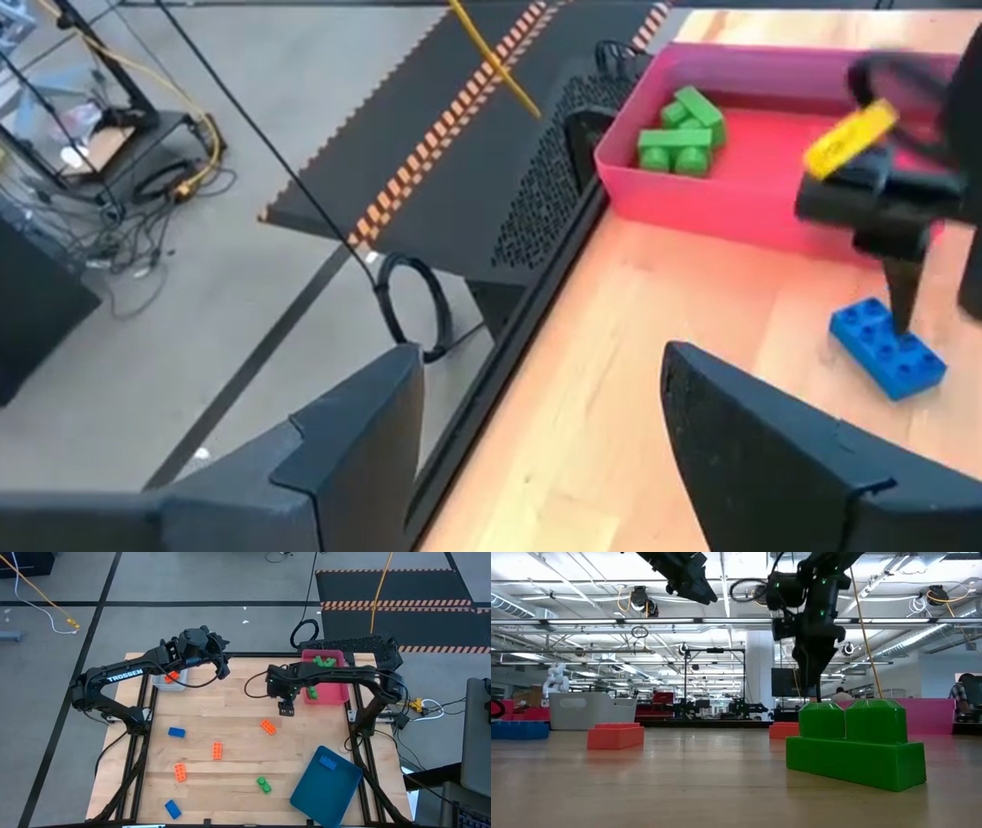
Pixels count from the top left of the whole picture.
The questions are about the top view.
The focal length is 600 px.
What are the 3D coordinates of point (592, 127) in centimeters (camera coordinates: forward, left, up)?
(59.2, -10.0, 14.6)

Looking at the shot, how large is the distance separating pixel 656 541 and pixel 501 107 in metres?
1.983

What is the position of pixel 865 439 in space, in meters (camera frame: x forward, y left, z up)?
(0.069, -0.043, -0.019)

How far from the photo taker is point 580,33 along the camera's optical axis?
2348 millimetres

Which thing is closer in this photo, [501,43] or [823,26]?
[823,26]

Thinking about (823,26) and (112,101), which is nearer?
(823,26)

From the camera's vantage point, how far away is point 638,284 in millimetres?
488

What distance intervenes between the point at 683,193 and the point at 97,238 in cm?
246.1

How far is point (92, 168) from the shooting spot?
93.57 inches

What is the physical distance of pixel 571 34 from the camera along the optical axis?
93.36 inches

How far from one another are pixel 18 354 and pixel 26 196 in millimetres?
1005

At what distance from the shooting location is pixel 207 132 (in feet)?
8.478

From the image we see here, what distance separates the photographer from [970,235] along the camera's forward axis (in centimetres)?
43.7

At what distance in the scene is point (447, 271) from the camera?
5.610 ft

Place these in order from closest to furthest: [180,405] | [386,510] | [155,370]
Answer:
[386,510]
[180,405]
[155,370]

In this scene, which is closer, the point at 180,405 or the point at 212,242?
the point at 180,405

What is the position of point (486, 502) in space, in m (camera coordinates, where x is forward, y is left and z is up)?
(0.402, 0.003, -0.151)

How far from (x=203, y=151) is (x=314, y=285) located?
111.3 cm

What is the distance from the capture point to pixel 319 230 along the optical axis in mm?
2034

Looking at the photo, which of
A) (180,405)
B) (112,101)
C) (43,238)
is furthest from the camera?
(112,101)

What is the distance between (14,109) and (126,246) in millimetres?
1086

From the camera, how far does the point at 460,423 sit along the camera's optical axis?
16.80 inches

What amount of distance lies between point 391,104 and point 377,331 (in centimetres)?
114.0
